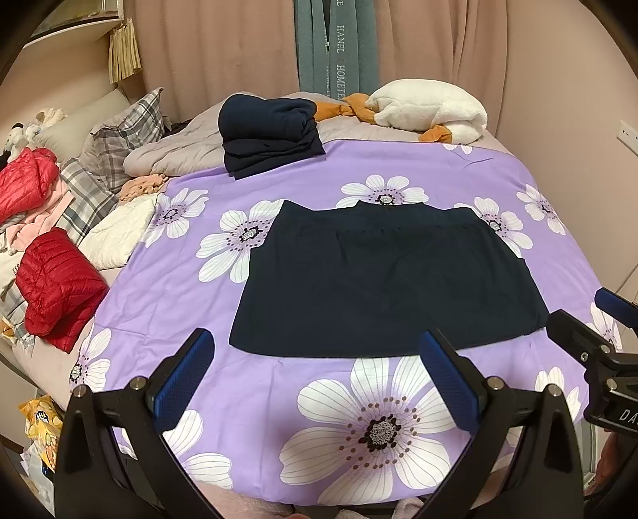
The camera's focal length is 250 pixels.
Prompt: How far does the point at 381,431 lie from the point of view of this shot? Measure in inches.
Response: approximately 8.6 inches

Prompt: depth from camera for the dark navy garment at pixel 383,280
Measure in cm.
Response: approximately 37.1 centimetres

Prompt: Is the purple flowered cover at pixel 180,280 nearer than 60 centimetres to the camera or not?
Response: yes

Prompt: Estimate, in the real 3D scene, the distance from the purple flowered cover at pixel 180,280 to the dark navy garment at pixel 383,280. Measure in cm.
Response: approximately 37.2 centimetres

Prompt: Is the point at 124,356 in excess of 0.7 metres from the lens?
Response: no

